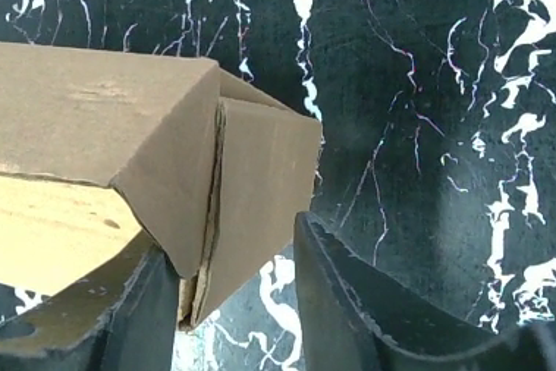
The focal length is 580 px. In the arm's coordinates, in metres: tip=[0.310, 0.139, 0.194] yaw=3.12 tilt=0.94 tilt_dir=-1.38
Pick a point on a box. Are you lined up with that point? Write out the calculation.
Box: at (5, 163)
Going straight down, the gripper lands at: (330, 195)
Error right in the picture ≈ -0.038 m
Error up in the picture ≈ 0.015 m
Picture right, in the arm's axes = (cos(yaw), sin(yaw)) = (cos(3.12), sin(3.12)) = (-1.000, 0.022)
Picture up, in the arm's axes = (-sin(yaw), cos(yaw)) = (-0.022, -1.000)
Move = error right × picture right + error up × picture up = -0.038 × (-1.000, 0.022) + 0.015 × (-0.022, -1.000) = (0.038, -0.016) m
Goal = tip + move = (0.310, 0.139) + (0.038, -0.016) = (0.348, 0.123) m
Length of the move = √(0.038² + (-0.016)²) = 0.041 m
Lined up (within 0.02 m)? 0.041 ≥ 0.02, so no
